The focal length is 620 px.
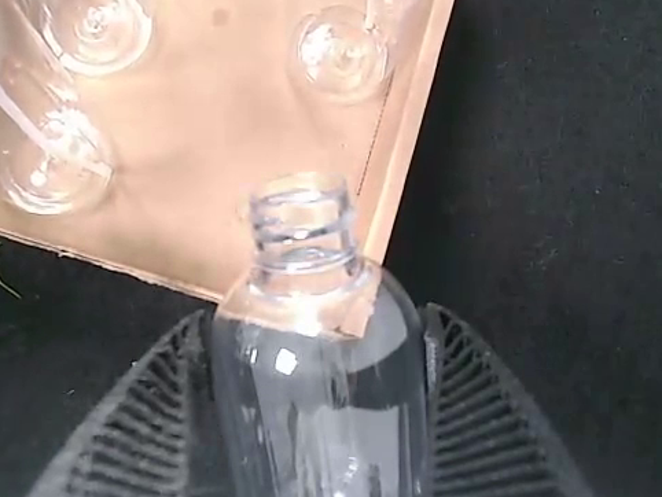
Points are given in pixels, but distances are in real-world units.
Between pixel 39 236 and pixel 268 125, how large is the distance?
0.294 feet

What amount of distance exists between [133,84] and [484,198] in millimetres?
137

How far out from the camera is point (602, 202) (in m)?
0.240

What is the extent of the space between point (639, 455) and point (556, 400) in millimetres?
36

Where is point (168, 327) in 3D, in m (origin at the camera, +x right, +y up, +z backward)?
(-0.056, -0.027, -0.218)

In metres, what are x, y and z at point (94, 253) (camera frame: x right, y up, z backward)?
(-0.083, -0.002, -0.220)

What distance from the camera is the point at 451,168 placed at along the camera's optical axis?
237mm

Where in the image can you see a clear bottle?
(315, 385)

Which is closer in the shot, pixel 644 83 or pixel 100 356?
pixel 100 356

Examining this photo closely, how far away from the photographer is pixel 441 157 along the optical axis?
0.238 meters

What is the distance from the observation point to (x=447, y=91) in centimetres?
24.2

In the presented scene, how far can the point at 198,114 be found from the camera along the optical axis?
231mm

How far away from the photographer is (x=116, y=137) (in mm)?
227

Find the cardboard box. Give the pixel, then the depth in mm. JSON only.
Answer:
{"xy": [411, 110], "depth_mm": 184}

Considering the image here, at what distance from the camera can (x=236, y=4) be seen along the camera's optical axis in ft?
0.782

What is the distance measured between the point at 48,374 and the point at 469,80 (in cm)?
18.7

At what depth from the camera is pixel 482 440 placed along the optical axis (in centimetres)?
9.9
